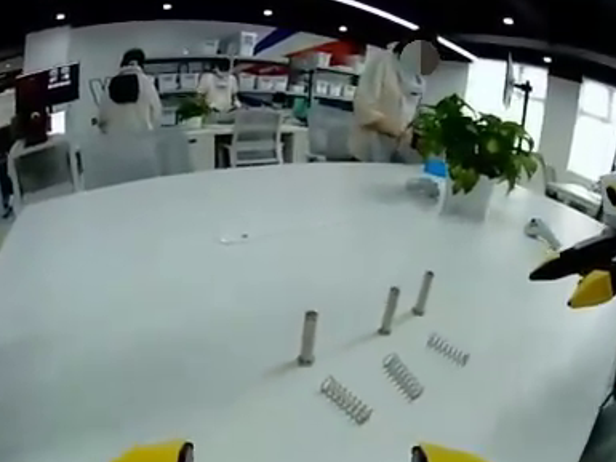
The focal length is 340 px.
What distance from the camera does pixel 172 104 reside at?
4.858 metres

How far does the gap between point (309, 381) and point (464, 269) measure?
0.386 meters

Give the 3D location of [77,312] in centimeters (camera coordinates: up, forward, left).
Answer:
(-8.9, 34.8, 29.2)

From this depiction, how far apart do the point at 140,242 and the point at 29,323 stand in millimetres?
261

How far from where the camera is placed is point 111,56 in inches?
164.04

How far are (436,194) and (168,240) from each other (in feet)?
2.693

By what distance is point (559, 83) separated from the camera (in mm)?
4049

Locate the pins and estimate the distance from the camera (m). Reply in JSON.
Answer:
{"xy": [308, 336], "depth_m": 0.295}

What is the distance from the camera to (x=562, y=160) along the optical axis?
4080mm

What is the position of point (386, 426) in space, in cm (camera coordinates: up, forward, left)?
(-16.0, 24.2, -6.7)

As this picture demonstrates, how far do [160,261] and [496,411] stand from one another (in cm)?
49.1

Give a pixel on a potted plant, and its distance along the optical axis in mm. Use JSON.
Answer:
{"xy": [474, 147], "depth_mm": 800}

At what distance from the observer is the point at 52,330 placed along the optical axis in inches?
12.21

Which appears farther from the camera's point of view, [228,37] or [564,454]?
[228,37]

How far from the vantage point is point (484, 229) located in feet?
2.606

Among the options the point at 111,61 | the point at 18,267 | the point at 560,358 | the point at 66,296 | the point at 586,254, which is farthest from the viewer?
the point at 111,61

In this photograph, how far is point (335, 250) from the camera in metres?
0.569

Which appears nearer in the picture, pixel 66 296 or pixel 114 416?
pixel 114 416

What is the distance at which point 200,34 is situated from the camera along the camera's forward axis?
4694 mm
